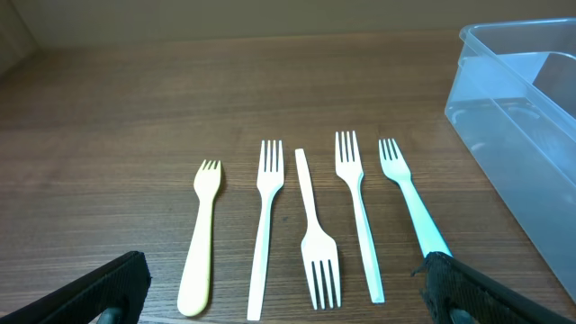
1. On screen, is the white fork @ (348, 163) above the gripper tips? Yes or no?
Yes
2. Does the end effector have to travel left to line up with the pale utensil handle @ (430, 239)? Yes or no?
No
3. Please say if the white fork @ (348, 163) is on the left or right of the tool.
right
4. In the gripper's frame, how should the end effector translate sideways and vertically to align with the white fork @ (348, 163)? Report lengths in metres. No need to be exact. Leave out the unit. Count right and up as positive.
(0.06, -0.06)
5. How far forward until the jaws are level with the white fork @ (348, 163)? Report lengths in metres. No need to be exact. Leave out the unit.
0.20
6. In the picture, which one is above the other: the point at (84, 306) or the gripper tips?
The gripper tips
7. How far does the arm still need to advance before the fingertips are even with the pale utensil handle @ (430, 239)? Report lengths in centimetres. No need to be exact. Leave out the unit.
11
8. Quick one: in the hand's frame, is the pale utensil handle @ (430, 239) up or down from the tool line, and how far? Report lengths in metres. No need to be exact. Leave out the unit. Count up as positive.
-0.09
